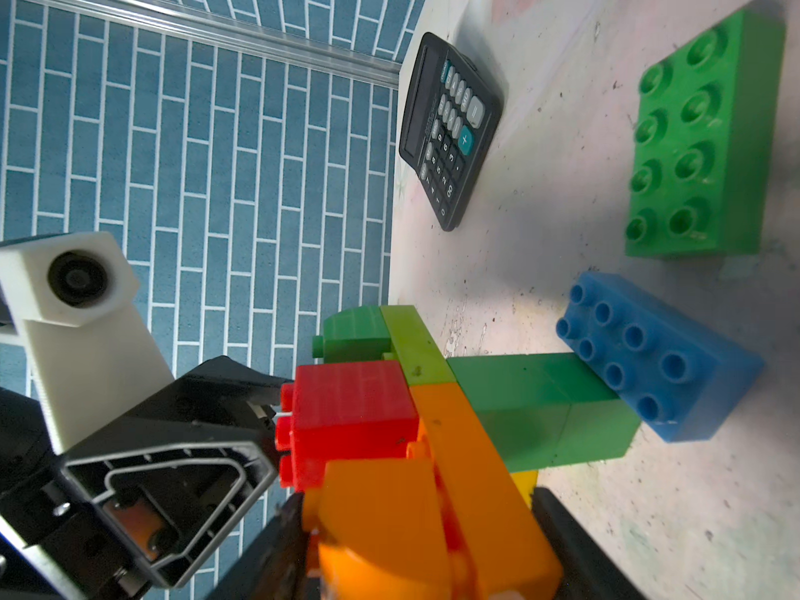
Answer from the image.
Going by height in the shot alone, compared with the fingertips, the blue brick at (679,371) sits higher.
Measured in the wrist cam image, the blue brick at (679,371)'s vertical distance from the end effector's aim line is 2.4 cm up.
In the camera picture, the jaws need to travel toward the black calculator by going up.
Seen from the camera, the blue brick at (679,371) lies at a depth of 10.6 cm.
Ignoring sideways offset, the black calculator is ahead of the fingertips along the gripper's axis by 28.7 cm.
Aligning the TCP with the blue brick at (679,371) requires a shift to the right.
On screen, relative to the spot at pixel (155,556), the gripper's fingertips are higher.
